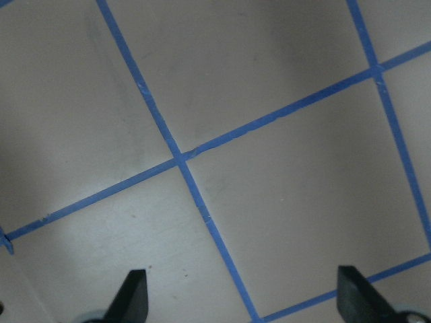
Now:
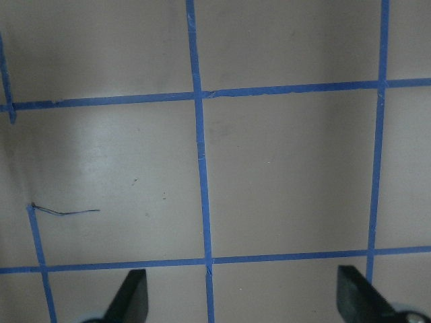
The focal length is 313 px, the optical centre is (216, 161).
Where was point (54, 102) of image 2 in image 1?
[42, 220]
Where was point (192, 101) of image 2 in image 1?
[176, 167]
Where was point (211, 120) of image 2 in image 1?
[203, 179]
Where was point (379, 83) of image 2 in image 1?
[372, 70]
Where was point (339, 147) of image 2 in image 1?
[354, 156]
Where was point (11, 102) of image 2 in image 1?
[3, 235]
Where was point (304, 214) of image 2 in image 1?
[343, 240]
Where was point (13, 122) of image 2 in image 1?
[12, 253]
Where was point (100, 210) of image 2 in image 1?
hidden
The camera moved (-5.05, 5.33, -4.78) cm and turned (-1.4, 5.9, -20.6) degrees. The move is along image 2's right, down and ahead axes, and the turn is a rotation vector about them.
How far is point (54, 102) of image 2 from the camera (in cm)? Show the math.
Same point in image 1: (42, 220)
Lens distortion: small
Corrected for the turn = (42, 220) rotated by (1.4, -5.9, 20.6) degrees = (-11, 141)
Parallax in x = -11 − 54 = -65 px
Pixels from centre = -11 − 216 = -227 px
Depth = (focal length × move right − pixels from centre × move ahead) ÷ parallax = (313 × (-5.05) − (-227) × (-4.78)) ÷ (-65) = (-1580.65 − 1085.06) ÷ (-65) = -2665.71 ÷ (-65) = 41.0 cm
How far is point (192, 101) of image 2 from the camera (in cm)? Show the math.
Same point in image 1: (176, 167)
Lens distortion: small
Corrected for the turn = (176, 167) rotated by (1.4, -5.9, 20.6) degrees = (145, 139)
Parallax in x = 145 − 192 = -47 px
Pixels from centre = 145 − 216 = -71 px
Depth = (focal length × move right − pixels from centre × move ahead) ÷ parallax = (313 × (-5.05) − (-71) × (-4.78)) ÷ (-47) = (-1580.65 − 339.38) ÷ (-47) = -1920.03 ÷ (-47) = 40.9 cm
